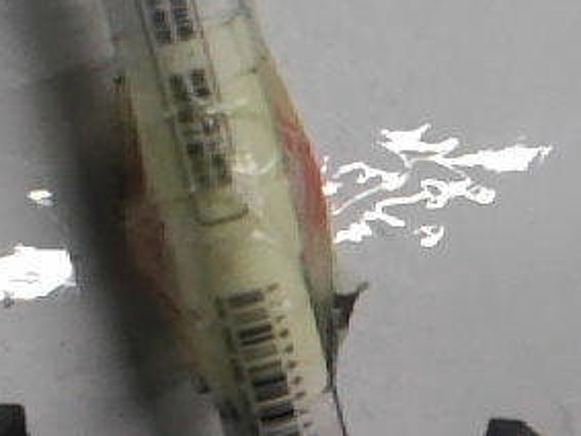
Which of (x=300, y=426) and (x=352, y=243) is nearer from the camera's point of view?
(x=300, y=426)

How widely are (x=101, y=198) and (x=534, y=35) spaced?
0.08 m

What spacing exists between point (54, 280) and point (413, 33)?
0.07 metres

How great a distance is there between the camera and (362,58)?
0.504ft

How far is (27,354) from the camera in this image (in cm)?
12.7

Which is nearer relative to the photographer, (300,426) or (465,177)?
(300,426)

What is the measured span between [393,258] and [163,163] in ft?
0.19

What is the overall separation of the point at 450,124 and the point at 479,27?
17mm

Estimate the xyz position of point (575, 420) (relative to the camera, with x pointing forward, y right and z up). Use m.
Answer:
(0.180, 0.050, -0.035)

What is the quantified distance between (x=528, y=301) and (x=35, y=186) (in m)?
0.09

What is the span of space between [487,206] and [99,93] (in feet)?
0.23

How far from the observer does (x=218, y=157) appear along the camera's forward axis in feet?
0.36

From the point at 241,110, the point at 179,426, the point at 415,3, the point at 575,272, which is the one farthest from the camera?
the point at 575,272

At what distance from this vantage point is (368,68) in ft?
0.51

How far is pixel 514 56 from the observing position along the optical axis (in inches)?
6.70

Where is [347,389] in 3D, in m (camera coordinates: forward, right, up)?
(0.154, 0.009, -0.026)

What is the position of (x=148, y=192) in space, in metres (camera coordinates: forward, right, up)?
(0.115, -0.016, 0.003)

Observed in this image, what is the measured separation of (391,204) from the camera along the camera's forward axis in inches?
6.18

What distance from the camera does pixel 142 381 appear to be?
5.33 inches

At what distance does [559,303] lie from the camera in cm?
17.7

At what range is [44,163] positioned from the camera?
12.8cm

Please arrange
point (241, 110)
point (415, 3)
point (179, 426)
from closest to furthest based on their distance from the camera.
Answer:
1. point (241, 110)
2. point (179, 426)
3. point (415, 3)

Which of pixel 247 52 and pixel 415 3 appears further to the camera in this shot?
pixel 415 3
